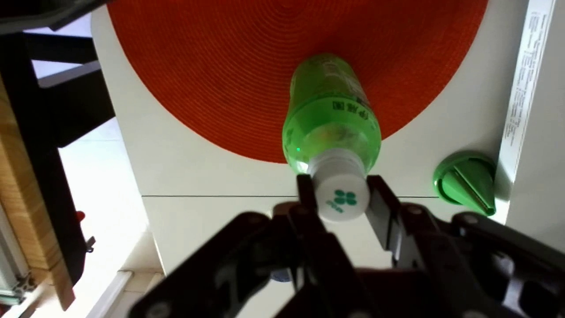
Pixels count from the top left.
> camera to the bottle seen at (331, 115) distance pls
20 centimeters
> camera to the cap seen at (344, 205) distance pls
17 centimeters
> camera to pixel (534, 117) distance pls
29 centimeters
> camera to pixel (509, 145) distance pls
32 centimeters
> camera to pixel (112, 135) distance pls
129 centimeters
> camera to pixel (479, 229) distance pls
11 centimeters
